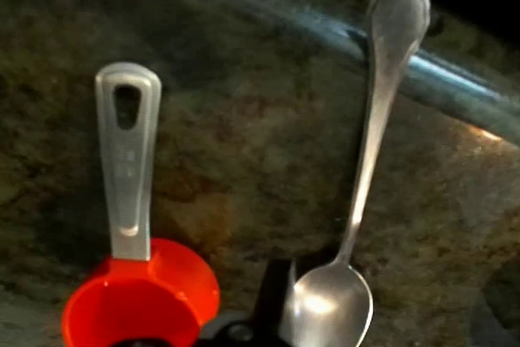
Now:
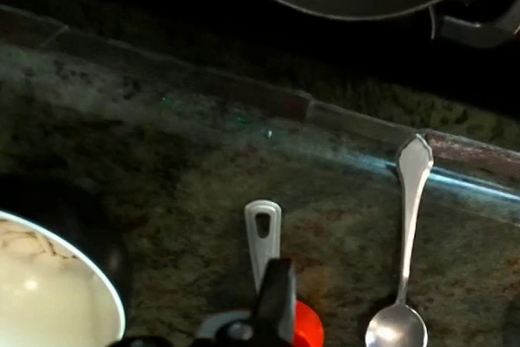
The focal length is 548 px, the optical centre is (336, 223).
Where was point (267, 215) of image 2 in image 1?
[136, 92]
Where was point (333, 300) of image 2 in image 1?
[239, 249]
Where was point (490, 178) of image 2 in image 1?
[501, 79]
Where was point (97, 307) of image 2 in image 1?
out of view
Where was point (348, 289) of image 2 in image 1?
[263, 235]
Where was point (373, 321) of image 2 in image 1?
[299, 286]
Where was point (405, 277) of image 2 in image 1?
[355, 222]
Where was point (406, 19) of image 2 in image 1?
out of view
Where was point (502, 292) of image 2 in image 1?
[487, 258]
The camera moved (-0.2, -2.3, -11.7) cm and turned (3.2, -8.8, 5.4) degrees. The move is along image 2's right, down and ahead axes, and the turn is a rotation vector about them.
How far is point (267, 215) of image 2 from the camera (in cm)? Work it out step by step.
Same point in image 1: (136, 92)
Lens distortion: small
Without the rotation = (136, 92) rotated by (-3.2, 8.8, -5.4) degrees = (219, 143)
Disparity in y = 143 − 215 = -72 px
Pixels from centre = 143 − 223 = -80 px
Depth = (focal length × move down − pixels from centre × move ahead) / disparity = (548 × (-2.3) − (-80) × (-11.7)) / (-72) = (-1260.4 − 936) / (-72) = -2196.4 / (-72) = 30.5 cm
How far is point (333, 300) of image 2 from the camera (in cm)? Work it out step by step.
Same point in image 1: (239, 249)
Lens distortion: small
Without the rotation = (239, 249) rotated by (-3.2, 8.8, -5.4) degrees = (328, 284)
Disparity in y = 284 − 300 = -16 px
Pixels from centre = 284 − 223 = 61 px
Depth = (focal length × move down − pixels from centre × move ahead) / disparity = (548 × (-2.3) − 61 × (-11.7)) / (-16) = (-1260.4 − (-713.7)) / (-16) = -546.7 / (-16) = 34.2 cm
